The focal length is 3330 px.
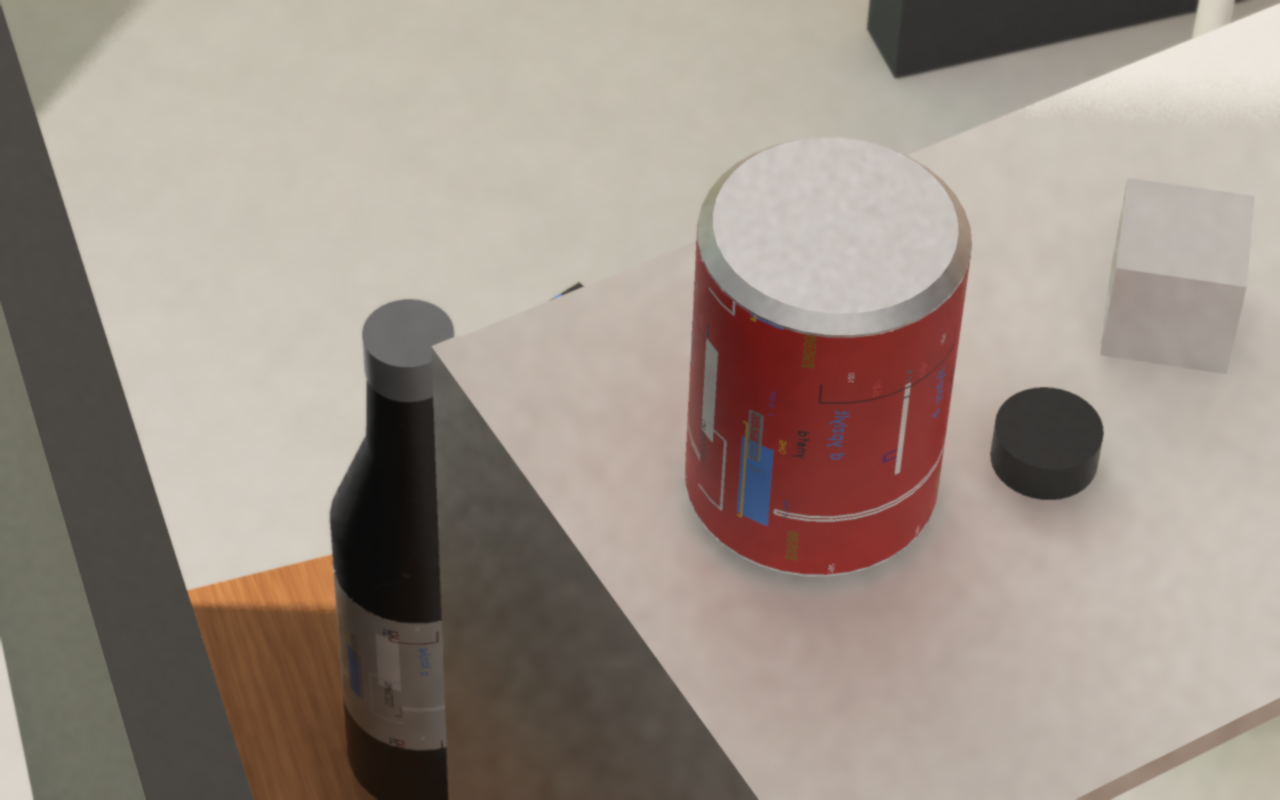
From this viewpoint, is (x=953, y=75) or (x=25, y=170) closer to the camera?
(x=25, y=170)

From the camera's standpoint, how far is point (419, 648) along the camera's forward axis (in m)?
1.159

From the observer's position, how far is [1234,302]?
3.228 ft

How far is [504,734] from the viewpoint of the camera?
109.4 centimetres

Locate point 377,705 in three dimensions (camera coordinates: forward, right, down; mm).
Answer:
(1191, -94, 109)

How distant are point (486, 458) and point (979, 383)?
0.493 feet

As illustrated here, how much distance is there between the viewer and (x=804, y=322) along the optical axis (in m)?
0.871

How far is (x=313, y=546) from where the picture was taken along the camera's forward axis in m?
2.500

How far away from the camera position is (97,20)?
113.32 inches

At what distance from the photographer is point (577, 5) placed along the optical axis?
2904 millimetres

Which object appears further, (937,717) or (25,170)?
(937,717)

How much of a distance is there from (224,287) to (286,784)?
1.465 metres

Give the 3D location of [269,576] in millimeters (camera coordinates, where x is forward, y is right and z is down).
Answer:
(1306, -145, 69)

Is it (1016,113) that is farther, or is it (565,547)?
(1016,113)

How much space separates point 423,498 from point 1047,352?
22.7 centimetres

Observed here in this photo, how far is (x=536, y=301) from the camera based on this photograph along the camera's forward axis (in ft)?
8.763

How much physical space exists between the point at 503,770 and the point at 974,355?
0.739 ft

